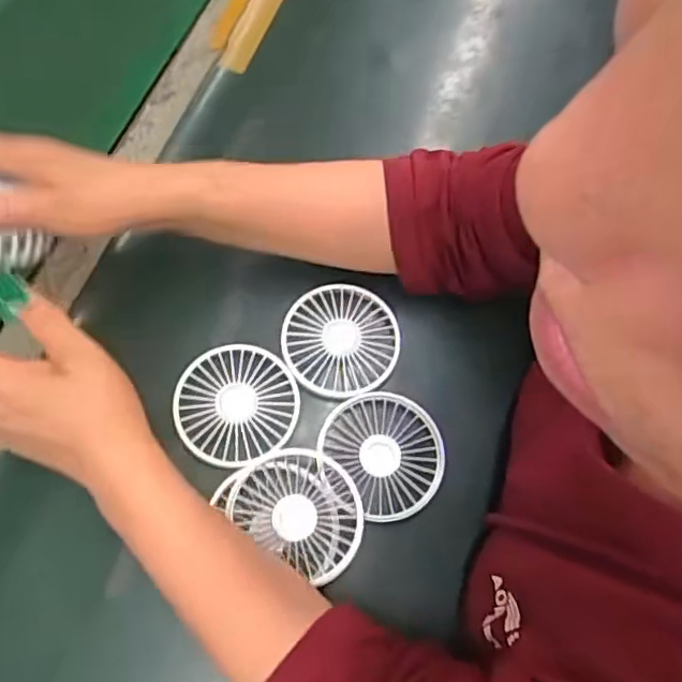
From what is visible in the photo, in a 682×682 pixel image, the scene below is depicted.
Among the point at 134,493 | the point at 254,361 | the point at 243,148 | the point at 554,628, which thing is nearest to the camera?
the point at 554,628

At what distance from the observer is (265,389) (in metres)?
0.45

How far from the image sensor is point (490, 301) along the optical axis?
0.48 metres

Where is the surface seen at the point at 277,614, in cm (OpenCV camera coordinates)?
(-3.4, 14.8, 34.0)

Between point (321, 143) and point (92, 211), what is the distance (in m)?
0.29

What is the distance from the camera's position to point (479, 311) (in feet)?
1.59

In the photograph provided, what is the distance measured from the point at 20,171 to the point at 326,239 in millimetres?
195

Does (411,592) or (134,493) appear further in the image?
(411,592)

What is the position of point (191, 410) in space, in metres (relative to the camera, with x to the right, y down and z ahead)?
(-0.105, 0.049, 0.442)

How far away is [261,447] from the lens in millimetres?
437

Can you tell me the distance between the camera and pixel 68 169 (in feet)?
1.22

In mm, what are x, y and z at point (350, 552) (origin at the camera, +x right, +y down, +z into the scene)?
(6, 138, 410)

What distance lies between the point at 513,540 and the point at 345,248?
228mm

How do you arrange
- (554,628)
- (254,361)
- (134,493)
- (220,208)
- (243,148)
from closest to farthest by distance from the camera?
(554,628) → (134,493) → (220,208) → (254,361) → (243,148)

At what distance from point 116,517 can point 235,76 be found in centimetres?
38.0

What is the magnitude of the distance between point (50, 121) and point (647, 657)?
60.8 cm

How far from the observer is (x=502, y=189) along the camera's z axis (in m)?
0.38

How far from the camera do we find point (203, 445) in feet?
1.43

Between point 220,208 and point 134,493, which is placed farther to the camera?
point 220,208

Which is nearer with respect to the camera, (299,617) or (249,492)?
(299,617)

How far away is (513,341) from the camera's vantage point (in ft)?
1.59

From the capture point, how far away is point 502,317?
0.48 metres

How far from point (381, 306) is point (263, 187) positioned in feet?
0.42
